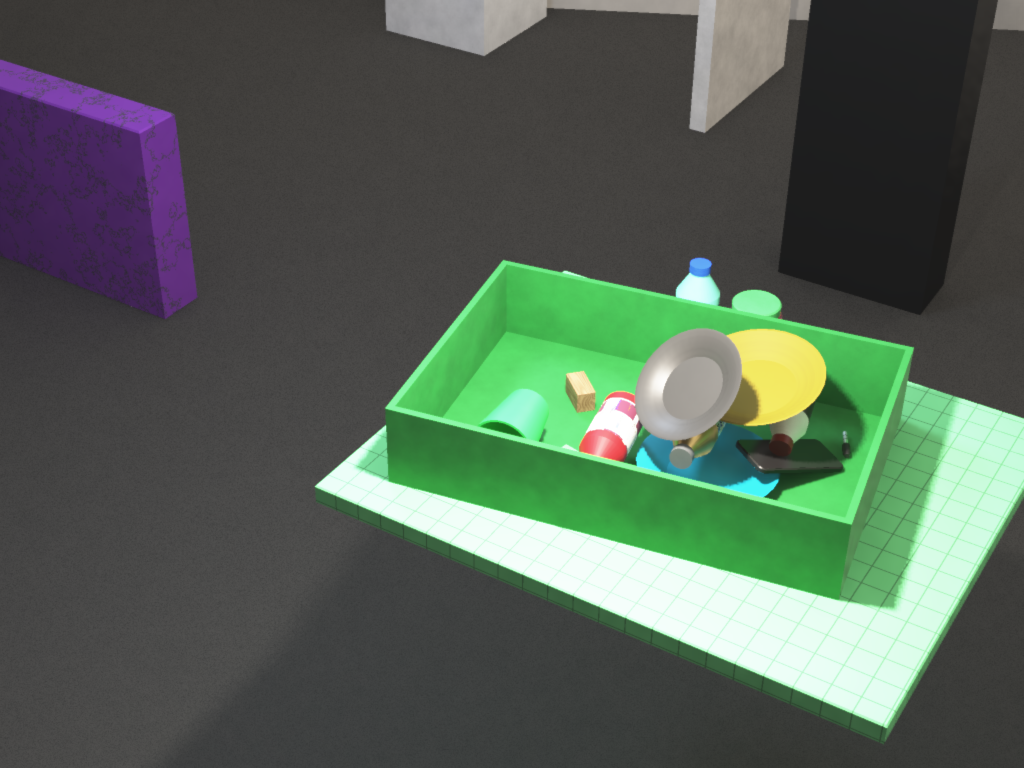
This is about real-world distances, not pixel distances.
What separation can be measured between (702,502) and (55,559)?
63.60 inches

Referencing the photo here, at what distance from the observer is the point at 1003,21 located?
5.241 metres

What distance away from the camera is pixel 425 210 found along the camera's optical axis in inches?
166.35

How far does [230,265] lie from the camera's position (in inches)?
156.96

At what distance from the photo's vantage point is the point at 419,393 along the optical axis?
6.942 feet

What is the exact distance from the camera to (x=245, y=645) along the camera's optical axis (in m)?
2.896

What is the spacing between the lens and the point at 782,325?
7.257ft

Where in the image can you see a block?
(580, 392)

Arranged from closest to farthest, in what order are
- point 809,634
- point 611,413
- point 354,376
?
point 809,634 → point 611,413 → point 354,376

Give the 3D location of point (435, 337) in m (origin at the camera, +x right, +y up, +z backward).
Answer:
(-0.178, 0.108, -3.728)

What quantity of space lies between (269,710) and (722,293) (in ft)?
5.457

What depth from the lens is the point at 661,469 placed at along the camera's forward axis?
2.119m

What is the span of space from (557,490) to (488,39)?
3.264m

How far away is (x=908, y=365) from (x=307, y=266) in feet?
7.000

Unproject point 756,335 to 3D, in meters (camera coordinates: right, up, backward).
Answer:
(0.332, 0.066, -2.168)

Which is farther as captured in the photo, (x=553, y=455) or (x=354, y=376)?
(x=354, y=376)

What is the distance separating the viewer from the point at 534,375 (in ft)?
7.569

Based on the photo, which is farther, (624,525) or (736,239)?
(736,239)

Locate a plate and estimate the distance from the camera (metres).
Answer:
(774,377), 2.127 metres
